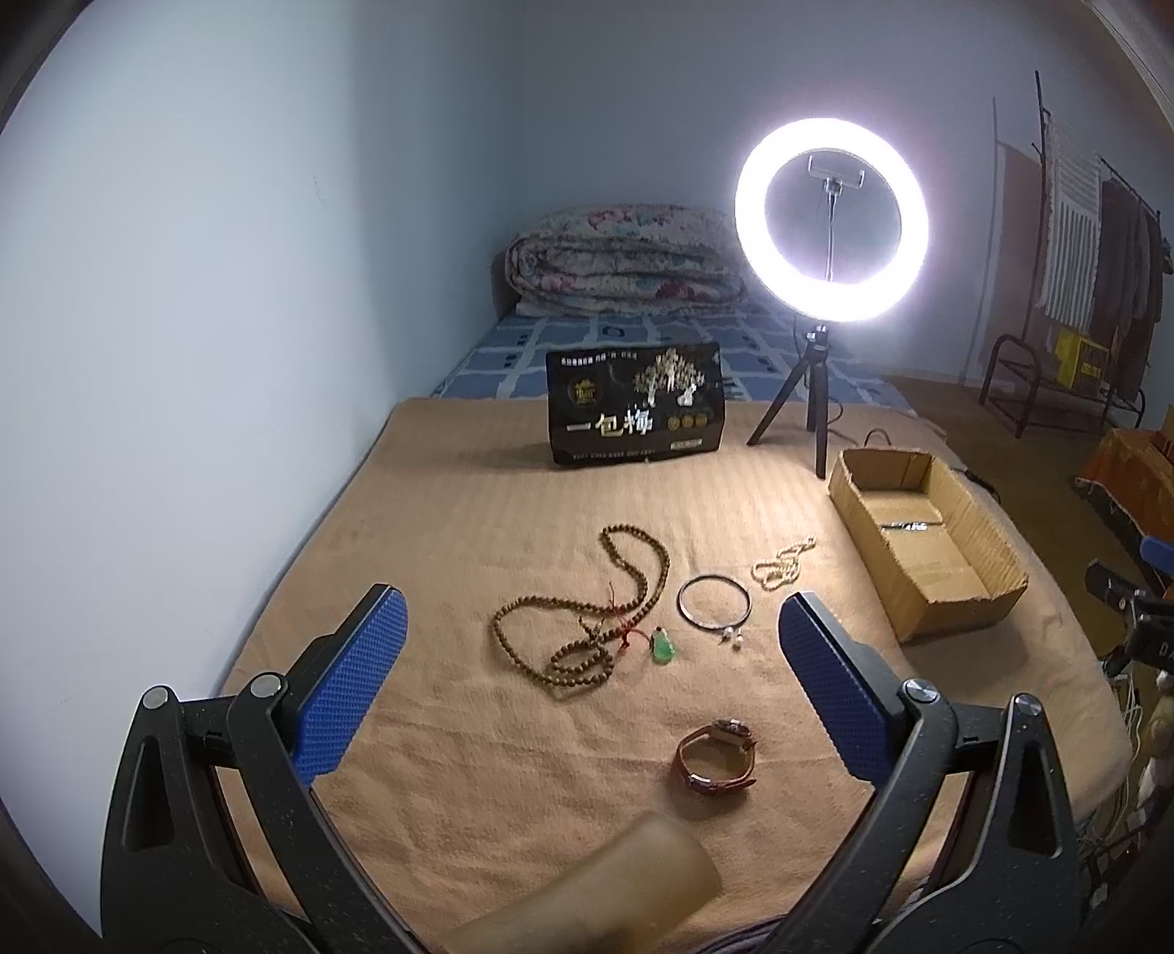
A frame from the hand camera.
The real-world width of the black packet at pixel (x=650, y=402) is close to 151 millimeters.
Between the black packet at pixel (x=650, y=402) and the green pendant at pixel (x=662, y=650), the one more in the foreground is the green pendant.
